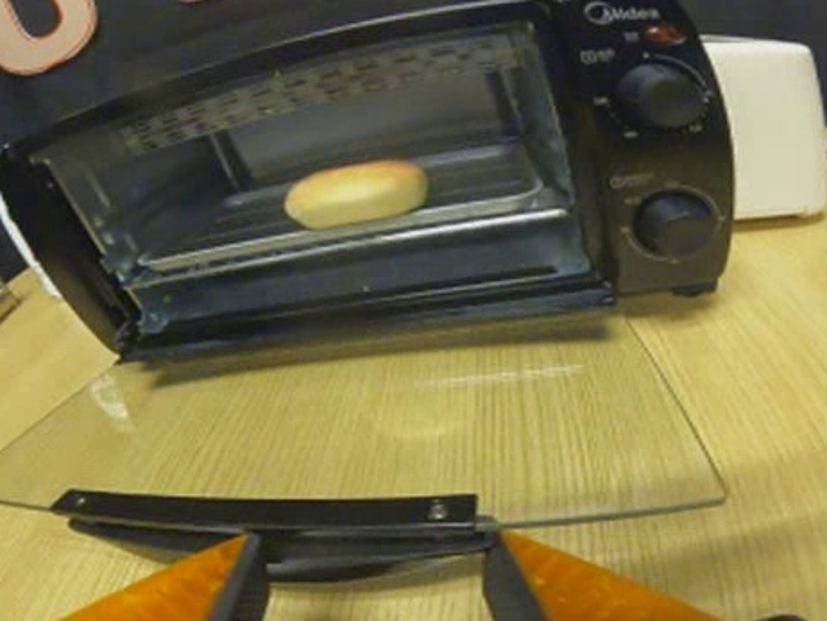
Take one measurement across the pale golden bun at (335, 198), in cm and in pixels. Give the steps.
Actual span ≈ 7.8 cm
Opposite edges: (285, 209), (427, 180)
Span in pixels = √((427 − 285)² + (209 − 180)²) = 145 px
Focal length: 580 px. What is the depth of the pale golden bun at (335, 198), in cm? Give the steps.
Depth = focal length × actual span / span in pixels = 580 × 7.8 / 145 = 31.2 cm
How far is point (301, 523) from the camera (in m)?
0.171
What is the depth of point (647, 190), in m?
0.238
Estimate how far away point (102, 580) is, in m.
0.215
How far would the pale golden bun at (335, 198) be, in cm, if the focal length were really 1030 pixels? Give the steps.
Depth = focal length × actual span / span in pixels = 1030 × 7.8 / 145 = 55.4 cm
